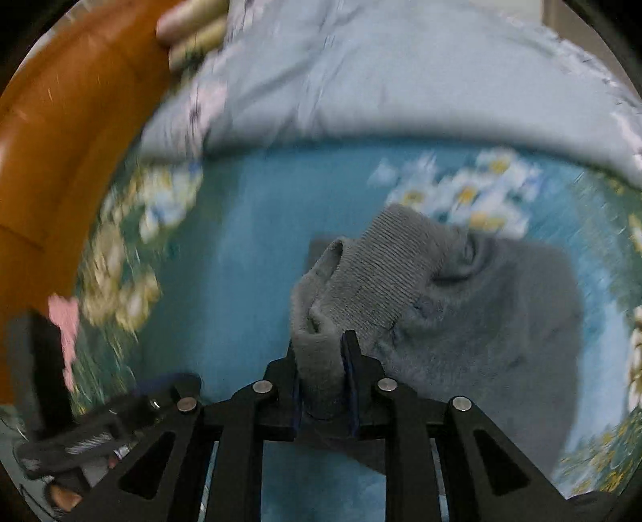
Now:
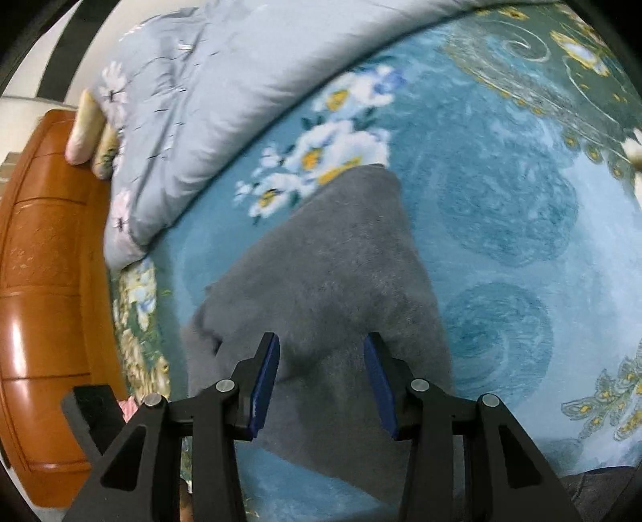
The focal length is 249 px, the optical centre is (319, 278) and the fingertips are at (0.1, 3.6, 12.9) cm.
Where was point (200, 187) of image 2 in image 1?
[325, 141]
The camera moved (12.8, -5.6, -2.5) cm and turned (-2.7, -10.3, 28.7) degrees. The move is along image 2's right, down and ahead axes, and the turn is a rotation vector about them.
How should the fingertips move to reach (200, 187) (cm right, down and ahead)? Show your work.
Same point in image 1: (325, 141)
Lens distortion: too large to triangulate
Depth by eye ≈ 26.7 cm
Right of the camera ≈ -14.8 cm
Down from the camera ≈ -11.2 cm
From the fingertips = (right, down, depth) - fingertips = (-14.8, -11.2, 26.7) - (0.1, 3.6, 12.9) = (-14.9, -14.8, 13.8) cm
Between the fingers? no
